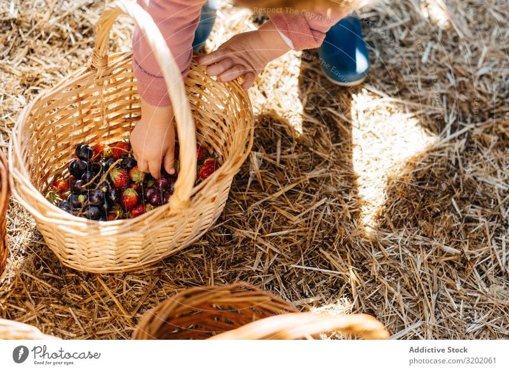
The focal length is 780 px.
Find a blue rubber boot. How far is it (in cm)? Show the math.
Pixel: (345, 53)
Endpoints: (345, 17), (345, 85)
Span in the image = 85 − 17 = 68 px
Real span ≈ 11.0 cm
Depth = focal length × real span ÷ span in the image = 780 × 11.0 ÷ 68 = 126.2 cm
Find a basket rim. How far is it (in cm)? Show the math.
Pixel: (94, 223)
Endpoints: (8, 164), (252, 137)
Span in the image = √((252 − 8)² + (164 − 137)²) = 245 px
Real span ≈ 30.0 cm
Depth = focal length × real span ÷ span in the image = 780 × 30.0 ÷ 245 = 95.5 cm
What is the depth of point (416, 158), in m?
1.22
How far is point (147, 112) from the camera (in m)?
0.99
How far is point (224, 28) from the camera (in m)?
1.31
